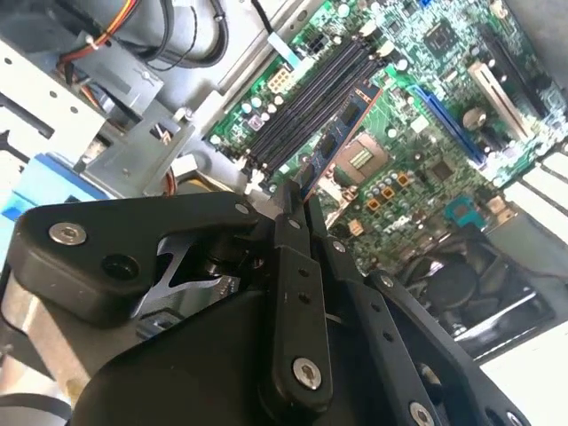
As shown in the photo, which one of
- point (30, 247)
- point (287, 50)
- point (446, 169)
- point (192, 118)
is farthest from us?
point (446, 169)

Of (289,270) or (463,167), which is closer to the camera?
(289,270)

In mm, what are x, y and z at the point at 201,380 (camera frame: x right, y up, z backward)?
(-14, -29, -60)

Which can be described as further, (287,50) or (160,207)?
(287,50)

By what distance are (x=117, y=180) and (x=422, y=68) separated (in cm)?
25.4

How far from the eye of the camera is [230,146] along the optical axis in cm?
32.5

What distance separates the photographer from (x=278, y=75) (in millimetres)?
286

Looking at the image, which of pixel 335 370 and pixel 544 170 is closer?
pixel 335 370

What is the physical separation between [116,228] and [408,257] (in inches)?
14.08

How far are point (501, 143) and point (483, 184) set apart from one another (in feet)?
0.150

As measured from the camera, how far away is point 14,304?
0.069 meters

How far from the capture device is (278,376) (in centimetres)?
5.9

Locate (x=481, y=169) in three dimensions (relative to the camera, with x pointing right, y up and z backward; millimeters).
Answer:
(193, 42, -339)

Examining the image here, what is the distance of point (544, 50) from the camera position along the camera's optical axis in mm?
277

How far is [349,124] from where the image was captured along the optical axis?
0.138 metres

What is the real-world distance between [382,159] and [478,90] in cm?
9.9

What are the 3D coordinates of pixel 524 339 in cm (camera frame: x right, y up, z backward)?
(16.4, -8.6, -23.5)

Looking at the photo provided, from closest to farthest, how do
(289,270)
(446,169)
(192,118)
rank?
(289,270)
(192,118)
(446,169)

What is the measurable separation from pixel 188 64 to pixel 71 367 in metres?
0.280

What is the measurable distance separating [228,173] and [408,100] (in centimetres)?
17.9

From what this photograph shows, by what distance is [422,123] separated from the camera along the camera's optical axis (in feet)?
1.036

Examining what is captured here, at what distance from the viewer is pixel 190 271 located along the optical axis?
0.104 m

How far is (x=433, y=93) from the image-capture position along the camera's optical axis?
0.298 m
